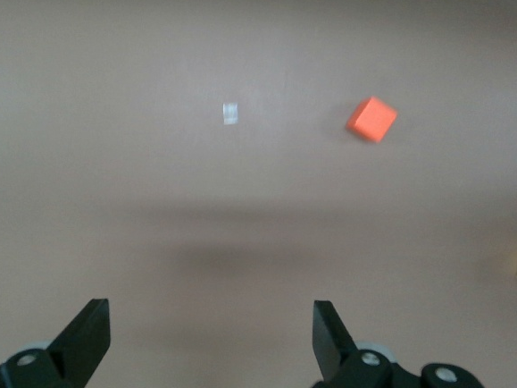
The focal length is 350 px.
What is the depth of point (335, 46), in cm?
57.2
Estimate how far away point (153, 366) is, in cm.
64.4
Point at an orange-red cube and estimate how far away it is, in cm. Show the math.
Position in the image: (371, 120)
Opposite edges: (355, 109), (387, 130)
Span in the image = sqrt((387 - 355)**2 + (130 - 109)**2) = 38 px
True span ~ 6.0 cm
Depth = focal length * true span / span in the image = 350 * 6.0 / 38 = 55.3 cm
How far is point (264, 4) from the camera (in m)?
0.568
